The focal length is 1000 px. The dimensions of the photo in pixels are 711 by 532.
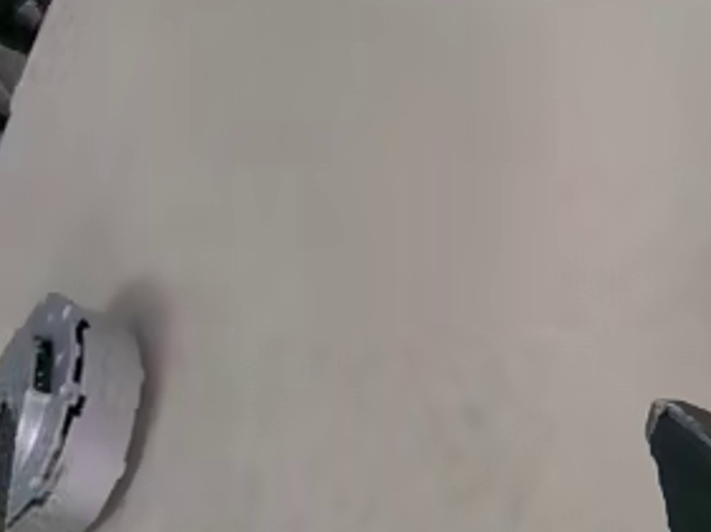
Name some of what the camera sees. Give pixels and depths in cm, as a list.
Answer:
- motor housing (97, 412): 32.0 cm

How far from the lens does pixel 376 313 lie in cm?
24.9

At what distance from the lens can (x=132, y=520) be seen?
0.308 meters

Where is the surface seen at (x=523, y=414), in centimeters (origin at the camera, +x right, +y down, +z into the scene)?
(3.3, 3.0, 20.3)

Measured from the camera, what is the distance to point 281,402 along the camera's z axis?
268 mm

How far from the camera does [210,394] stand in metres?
0.297

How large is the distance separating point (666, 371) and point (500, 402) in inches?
1.52

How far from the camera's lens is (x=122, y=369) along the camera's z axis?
1.086 feet

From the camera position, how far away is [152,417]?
1.053ft

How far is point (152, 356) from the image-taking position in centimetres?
33.6

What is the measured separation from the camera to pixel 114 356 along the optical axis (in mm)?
331

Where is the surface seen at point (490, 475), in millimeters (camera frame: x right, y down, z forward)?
(26, 42, 204)
